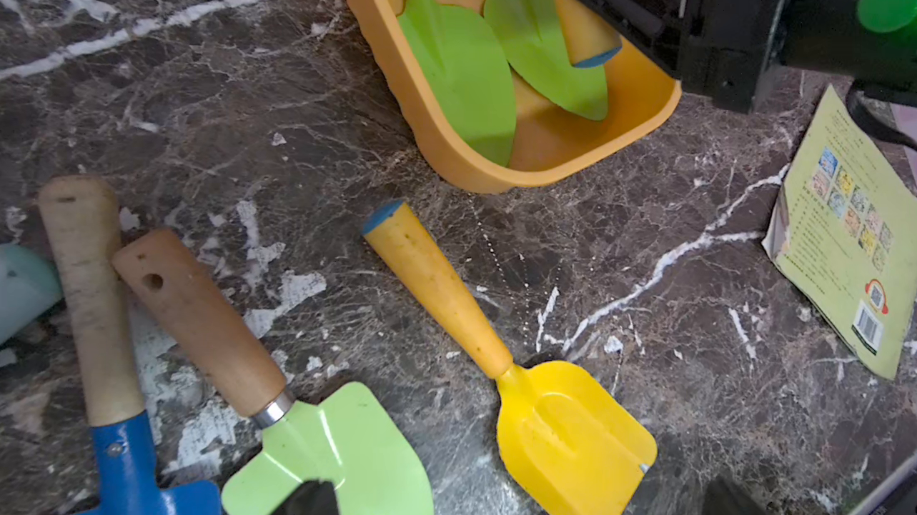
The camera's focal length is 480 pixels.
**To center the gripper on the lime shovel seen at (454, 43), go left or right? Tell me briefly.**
The lime shovel seen at (454, 43)? left.

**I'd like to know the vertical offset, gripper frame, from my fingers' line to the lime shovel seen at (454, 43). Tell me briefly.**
Nudge it 0.053 m up.

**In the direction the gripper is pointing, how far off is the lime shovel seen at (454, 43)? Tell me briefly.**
0.237 m from the fingertips.

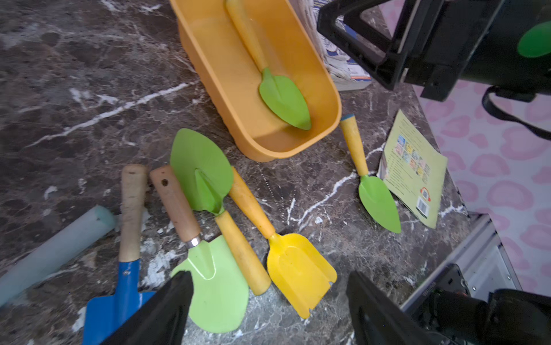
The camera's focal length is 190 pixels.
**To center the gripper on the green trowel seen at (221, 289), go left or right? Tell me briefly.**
The green trowel seen at (221, 289)? left.

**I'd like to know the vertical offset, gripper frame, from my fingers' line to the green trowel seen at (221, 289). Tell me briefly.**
Nudge it 0.129 m down.

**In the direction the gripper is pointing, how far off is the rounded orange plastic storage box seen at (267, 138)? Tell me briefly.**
0.218 m from the fingertips.

